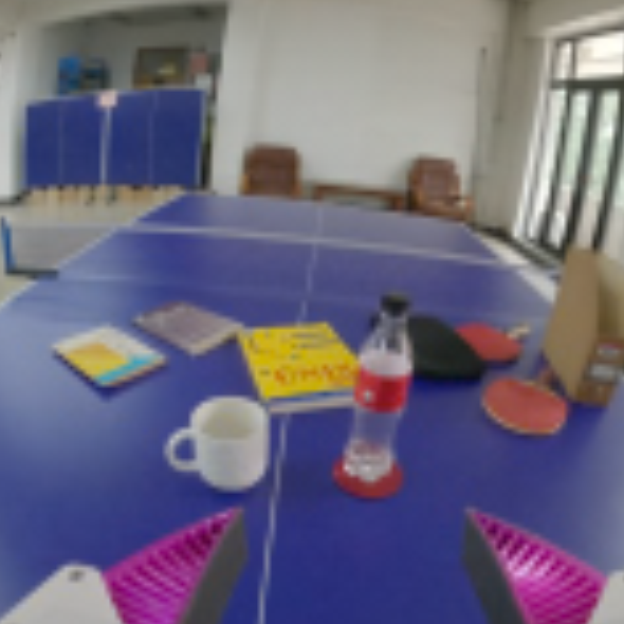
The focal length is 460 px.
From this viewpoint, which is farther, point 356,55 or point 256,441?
point 356,55

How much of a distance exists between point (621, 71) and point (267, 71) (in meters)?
4.382

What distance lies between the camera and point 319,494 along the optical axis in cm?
53.1

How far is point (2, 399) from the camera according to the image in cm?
62.7

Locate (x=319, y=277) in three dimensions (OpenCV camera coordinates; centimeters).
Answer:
(2.1, -9.7, 128.8)

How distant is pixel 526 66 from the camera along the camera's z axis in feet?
17.306

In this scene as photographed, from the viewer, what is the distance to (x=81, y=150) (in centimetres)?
590.2

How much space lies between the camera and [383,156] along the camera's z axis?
6063 mm

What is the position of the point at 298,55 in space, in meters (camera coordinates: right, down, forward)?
(-0.247, -3.453, 5.539)

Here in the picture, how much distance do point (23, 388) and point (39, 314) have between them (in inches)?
12.83

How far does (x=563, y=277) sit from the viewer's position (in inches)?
35.65

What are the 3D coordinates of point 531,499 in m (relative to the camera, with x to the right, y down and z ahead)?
(0.289, 0.248, 0.529)

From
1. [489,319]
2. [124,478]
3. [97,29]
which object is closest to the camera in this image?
[124,478]

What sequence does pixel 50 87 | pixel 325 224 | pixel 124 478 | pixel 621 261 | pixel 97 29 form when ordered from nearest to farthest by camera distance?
pixel 124 478 < pixel 325 224 < pixel 621 261 < pixel 50 87 < pixel 97 29

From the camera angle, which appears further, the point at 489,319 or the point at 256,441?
the point at 489,319

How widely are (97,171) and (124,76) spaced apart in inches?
120.87

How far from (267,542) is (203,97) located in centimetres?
622.8

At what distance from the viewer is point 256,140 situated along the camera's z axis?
19.738 ft

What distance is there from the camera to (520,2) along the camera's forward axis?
4948mm

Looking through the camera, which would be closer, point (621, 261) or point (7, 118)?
point (621, 261)

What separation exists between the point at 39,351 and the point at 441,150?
6.175m

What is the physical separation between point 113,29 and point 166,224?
27.377ft

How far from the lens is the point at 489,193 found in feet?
20.429
